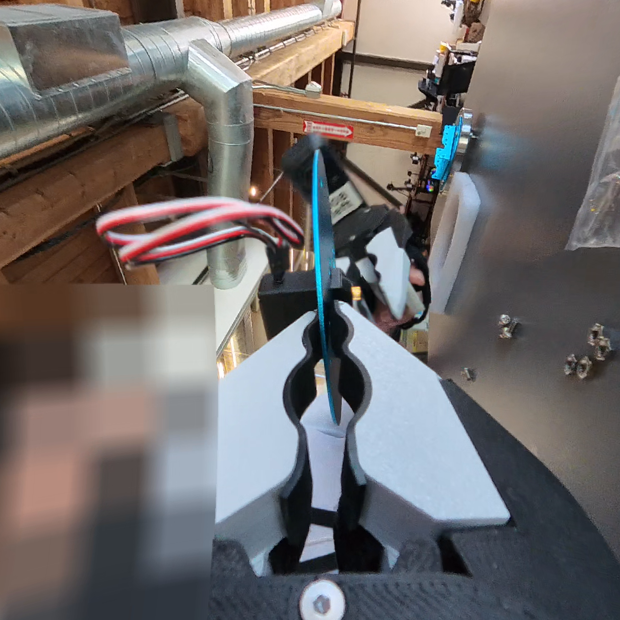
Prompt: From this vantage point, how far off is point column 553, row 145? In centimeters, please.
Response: Roughly 19.8 centimeters from the viewpoint.

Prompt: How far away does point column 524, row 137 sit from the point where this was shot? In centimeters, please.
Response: It's 25.0 centimeters away.

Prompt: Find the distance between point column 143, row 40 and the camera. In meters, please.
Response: 2.366 meters, roughly.

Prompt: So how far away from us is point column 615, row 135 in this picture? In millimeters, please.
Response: The depth is 137 millimeters.

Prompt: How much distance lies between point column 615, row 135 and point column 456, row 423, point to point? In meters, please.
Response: About 0.130 meters.

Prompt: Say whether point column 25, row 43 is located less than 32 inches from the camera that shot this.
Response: no

